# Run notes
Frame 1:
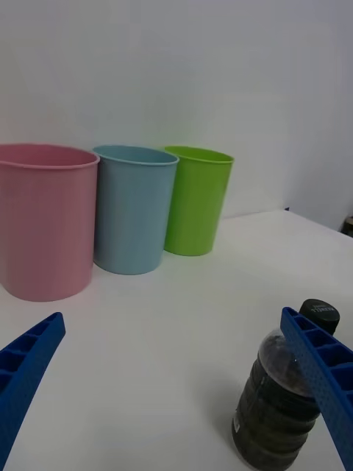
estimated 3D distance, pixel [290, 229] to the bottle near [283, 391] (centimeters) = 74.4
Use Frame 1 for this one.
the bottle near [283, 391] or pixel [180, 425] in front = bottle near [283, 391]
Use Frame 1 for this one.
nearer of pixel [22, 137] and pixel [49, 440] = pixel [49, 440]
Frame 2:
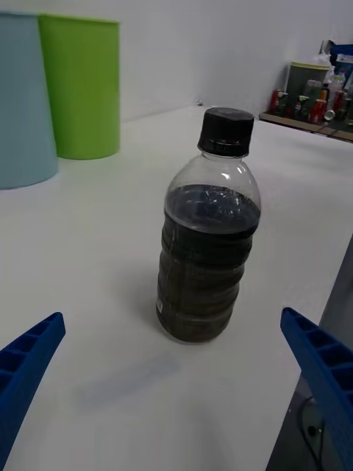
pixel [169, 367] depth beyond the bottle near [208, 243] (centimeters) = 4.5
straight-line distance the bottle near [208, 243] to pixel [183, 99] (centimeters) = 86.9
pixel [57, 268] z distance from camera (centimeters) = 31.3
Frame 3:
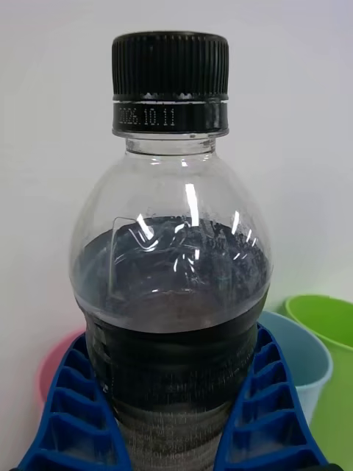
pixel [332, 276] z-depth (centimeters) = 50.5
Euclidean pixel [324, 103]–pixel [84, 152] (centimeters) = 33.2
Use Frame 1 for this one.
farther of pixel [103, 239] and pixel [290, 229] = pixel [290, 229]
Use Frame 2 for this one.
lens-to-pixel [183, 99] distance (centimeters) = 93.1
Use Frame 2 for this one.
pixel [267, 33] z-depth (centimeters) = 118.2
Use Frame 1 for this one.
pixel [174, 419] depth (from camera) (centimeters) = 32.2
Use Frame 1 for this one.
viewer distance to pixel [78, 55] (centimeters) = 49.1
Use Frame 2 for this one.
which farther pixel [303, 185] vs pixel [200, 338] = pixel [303, 185]
